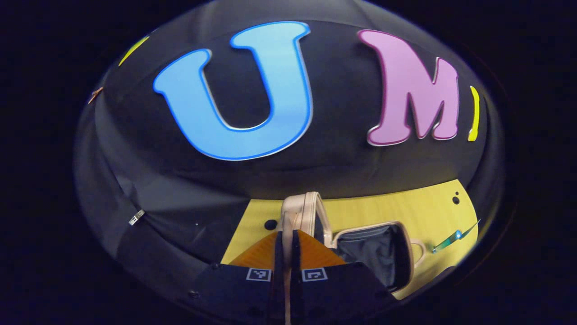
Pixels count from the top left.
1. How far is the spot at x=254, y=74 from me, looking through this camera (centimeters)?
19
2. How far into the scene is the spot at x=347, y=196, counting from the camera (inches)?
19
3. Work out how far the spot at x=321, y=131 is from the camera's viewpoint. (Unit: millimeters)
274
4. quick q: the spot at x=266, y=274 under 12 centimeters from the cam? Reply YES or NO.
YES.
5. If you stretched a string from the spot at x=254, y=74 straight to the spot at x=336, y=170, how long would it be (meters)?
0.32
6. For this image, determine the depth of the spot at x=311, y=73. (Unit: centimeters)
19
